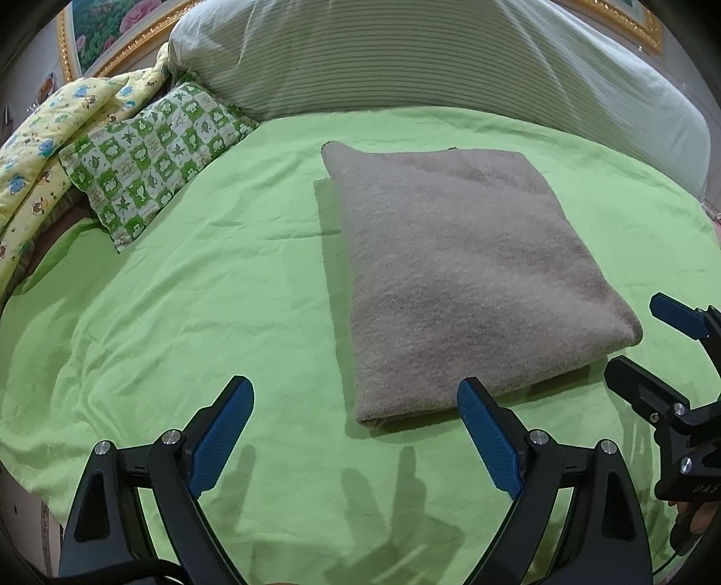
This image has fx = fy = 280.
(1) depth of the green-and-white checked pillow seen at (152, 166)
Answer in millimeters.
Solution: approximately 370 millimeters
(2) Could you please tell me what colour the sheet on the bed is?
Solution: The sheet is light green.
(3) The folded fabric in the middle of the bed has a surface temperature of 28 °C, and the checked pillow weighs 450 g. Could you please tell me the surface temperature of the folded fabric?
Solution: 28 °C
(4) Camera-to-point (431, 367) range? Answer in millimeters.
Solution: approximately 166 millimeters
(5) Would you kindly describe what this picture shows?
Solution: The picture shows a folded piece of soft fabric lying on a bed, with gripper jaws in the foreground and a pillow, bedding and framed pictures in the background.
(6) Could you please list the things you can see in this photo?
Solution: I can see a bed with a sheet, a folded piece of fabric, a checked pillow, a patterned blanket, a striped cover, framed pictures and black gripper parts with blue pads.
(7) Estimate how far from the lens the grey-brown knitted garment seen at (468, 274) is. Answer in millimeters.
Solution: approximately 181 millimeters
